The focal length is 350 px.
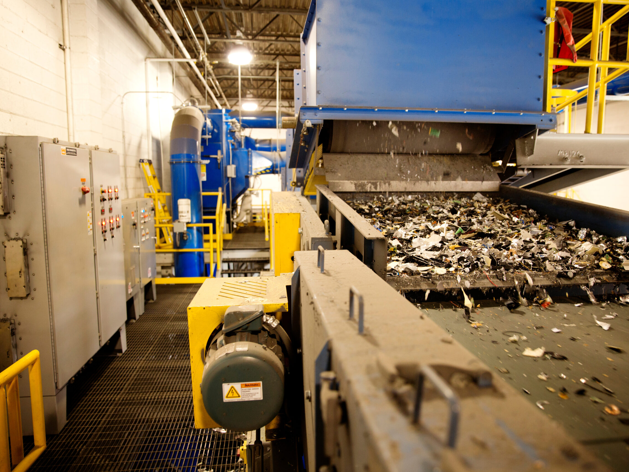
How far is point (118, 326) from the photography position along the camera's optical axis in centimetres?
396

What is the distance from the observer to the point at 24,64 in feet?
13.6

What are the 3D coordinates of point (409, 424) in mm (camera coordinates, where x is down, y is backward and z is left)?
(329, -604, -166)

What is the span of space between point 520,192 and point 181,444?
3643mm

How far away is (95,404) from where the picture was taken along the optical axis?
3184 mm

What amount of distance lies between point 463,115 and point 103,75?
598 cm

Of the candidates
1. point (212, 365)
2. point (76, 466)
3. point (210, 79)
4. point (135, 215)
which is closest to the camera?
point (212, 365)

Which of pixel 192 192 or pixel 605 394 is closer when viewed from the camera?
pixel 605 394

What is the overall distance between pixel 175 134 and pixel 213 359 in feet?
21.3

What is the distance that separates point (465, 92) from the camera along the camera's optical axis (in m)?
2.74

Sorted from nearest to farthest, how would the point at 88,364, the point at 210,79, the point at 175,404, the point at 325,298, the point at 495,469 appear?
the point at 495,469
the point at 325,298
the point at 175,404
the point at 88,364
the point at 210,79

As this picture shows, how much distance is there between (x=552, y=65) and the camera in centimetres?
302

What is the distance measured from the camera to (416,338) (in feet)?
2.86

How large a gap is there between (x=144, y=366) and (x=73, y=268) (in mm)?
1361

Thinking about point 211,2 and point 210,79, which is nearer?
point 211,2

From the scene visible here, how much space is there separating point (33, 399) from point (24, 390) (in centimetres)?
39

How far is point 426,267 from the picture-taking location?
2.07 meters

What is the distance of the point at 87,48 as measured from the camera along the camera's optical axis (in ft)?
17.6

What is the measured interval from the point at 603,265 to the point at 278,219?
2.20m

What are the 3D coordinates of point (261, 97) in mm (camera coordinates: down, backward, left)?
(-6902, -17543, 2618)

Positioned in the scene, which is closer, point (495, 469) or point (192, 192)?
point (495, 469)

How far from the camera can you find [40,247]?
2.73 meters

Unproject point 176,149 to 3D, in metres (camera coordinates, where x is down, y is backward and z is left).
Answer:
(-1.72, -7.04, 2.74)
